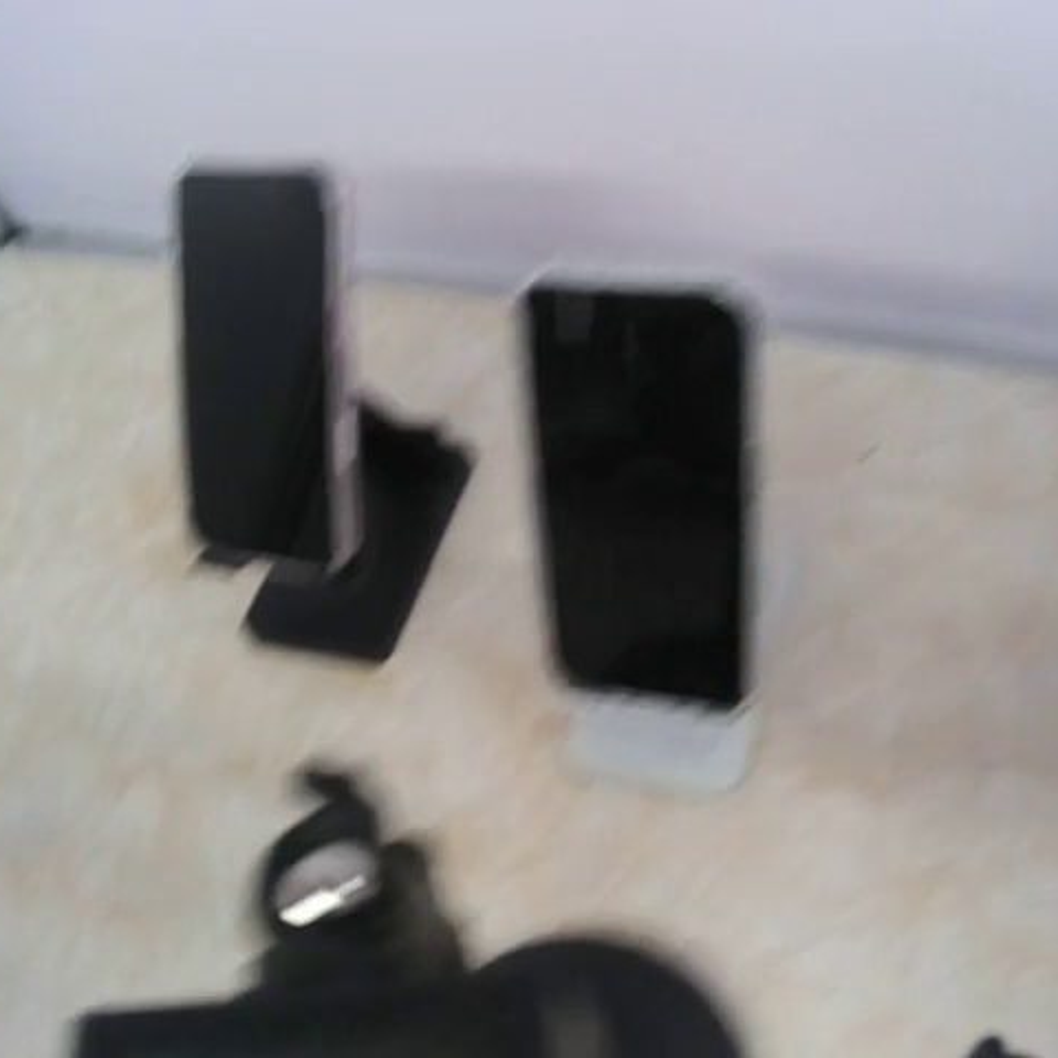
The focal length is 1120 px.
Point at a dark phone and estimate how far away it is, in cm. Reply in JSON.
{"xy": [638, 375], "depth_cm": 32.0}
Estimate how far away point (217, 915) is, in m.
0.386
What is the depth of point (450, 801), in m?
0.405
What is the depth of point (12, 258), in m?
0.684
